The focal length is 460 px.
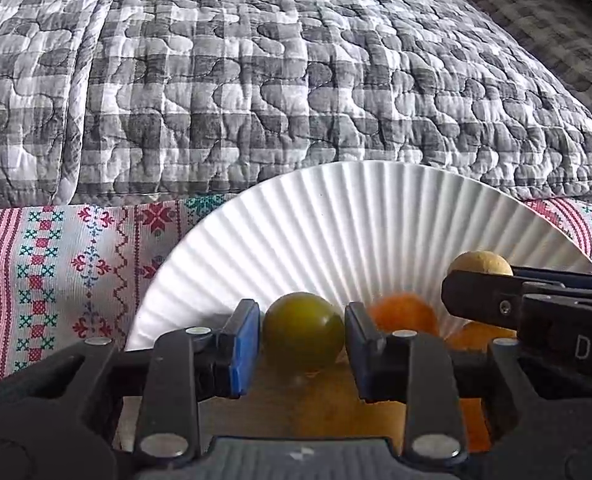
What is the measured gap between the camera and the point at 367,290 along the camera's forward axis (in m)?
0.20

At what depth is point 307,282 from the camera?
0.19m

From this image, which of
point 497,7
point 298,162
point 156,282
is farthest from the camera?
point 497,7

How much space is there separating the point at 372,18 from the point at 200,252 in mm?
195

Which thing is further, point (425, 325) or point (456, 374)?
point (425, 325)

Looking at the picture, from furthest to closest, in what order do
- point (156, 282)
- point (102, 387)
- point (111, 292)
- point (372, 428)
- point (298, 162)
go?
point (298, 162)
point (111, 292)
point (156, 282)
point (372, 428)
point (102, 387)

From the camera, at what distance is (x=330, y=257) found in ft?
0.63

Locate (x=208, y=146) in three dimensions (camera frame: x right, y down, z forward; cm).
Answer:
(-4.3, -4.6, 22.0)

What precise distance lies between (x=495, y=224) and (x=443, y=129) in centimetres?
6.8

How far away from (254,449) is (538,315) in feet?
0.25

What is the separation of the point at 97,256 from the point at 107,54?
0.11 m

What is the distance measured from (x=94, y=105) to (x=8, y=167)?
0.05 metres

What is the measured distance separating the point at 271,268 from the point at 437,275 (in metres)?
0.07

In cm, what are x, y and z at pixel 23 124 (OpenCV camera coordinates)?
(-13.2, -5.3, 18.9)

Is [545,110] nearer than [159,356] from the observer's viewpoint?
No

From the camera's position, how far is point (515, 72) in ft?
0.90

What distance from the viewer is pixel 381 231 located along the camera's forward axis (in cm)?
20.3

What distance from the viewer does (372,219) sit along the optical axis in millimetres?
202

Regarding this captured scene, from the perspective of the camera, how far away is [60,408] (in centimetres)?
6.7

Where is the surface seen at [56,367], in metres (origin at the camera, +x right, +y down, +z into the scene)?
(-0.049, 0.027, 0.084)

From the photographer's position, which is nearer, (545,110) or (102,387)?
(102,387)

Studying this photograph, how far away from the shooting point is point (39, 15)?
212 mm

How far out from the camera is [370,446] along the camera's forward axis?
0.209 ft
